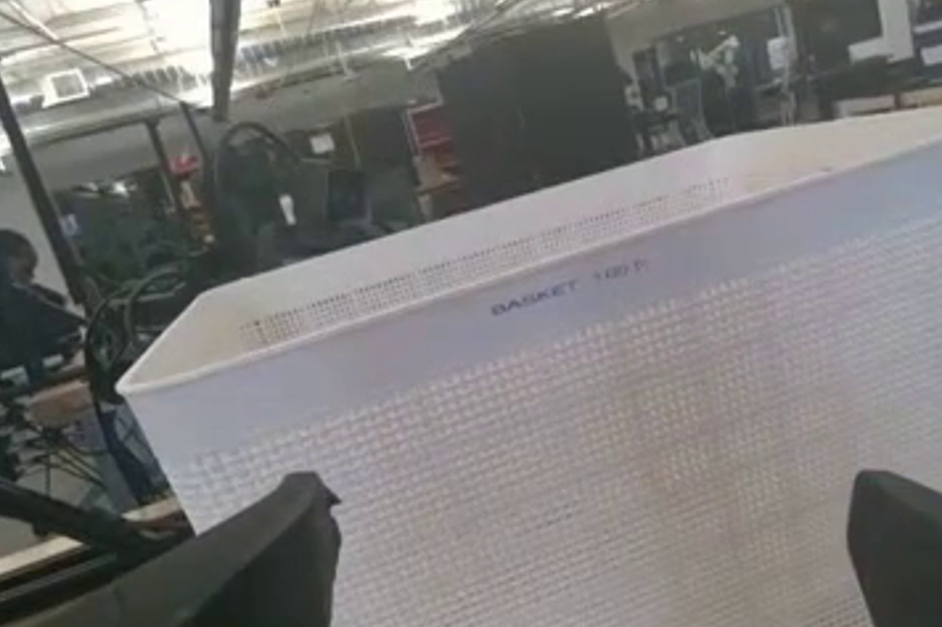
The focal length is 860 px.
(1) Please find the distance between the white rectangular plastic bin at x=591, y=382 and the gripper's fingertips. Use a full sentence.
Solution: The straight-line distance between the gripper tips and the white rectangular plastic bin is 0.18 m.
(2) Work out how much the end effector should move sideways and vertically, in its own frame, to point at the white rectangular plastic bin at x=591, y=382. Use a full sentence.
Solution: The sideways and vertical offset from the gripper's axis to the white rectangular plastic bin at x=591, y=382 is 0.01 m right and 0.05 m down.
